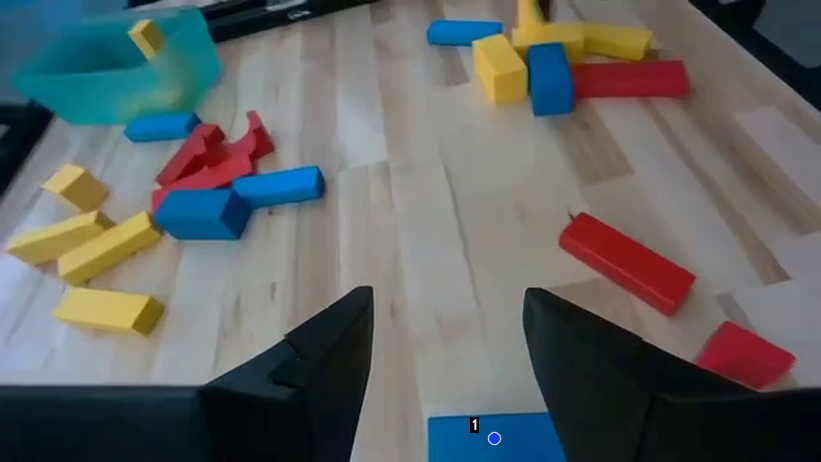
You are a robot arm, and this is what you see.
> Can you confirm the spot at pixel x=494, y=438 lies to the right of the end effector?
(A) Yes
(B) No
(A) Yes
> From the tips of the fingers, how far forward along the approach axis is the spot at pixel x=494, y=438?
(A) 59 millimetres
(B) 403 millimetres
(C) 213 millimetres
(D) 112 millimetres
(A) 59 millimetres
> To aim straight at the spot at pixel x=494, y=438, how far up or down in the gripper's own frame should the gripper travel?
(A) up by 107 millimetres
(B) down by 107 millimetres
(B) down by 107 millimetres
